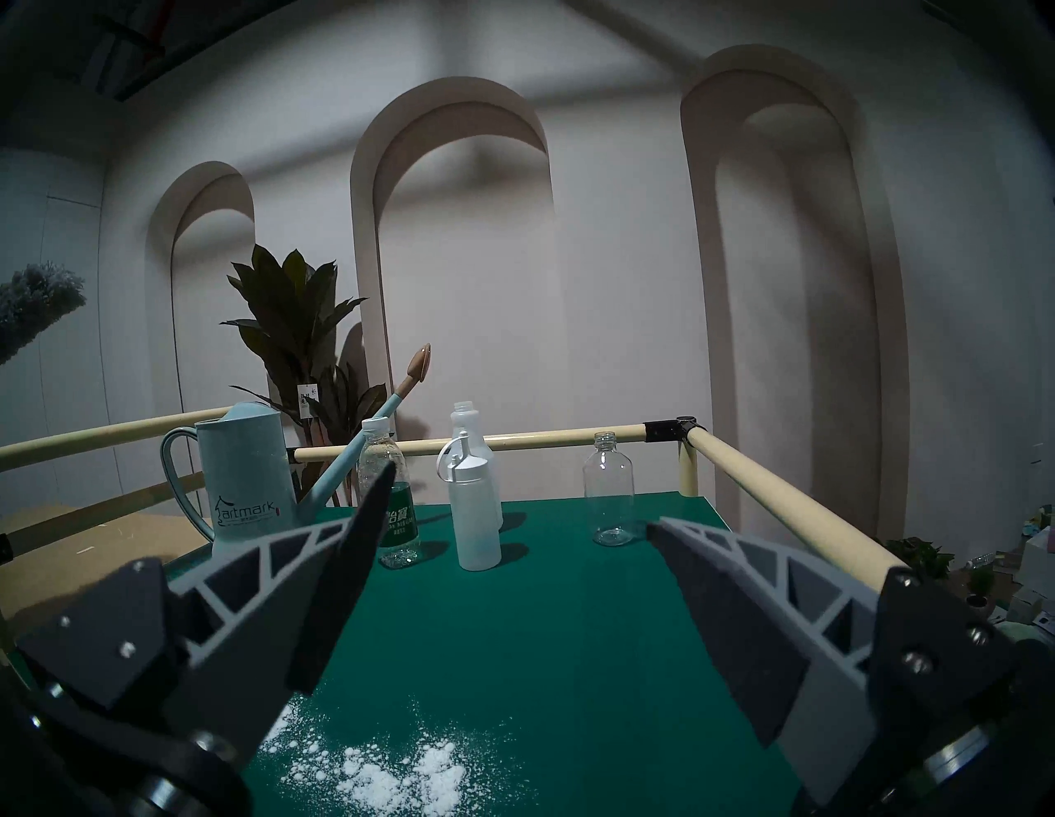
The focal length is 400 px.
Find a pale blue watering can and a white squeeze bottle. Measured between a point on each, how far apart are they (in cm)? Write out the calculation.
Pale blue watering can: pixel (254, 503), depth ≈ 48.1 cm
White squeeze bottle: pixel (467, 475), depth ≈ 44.8 cm
Difference in the image plane ≈ 28.5 cm
Depth difference = 48.1 − 44.8 = 3.3 cm
Total distance = √(difference in the image plane² + depth difference²) = √(28.5² + 3.3²) = 28.7 cm
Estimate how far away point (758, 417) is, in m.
1.569
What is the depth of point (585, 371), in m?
1.471
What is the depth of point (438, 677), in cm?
29.3
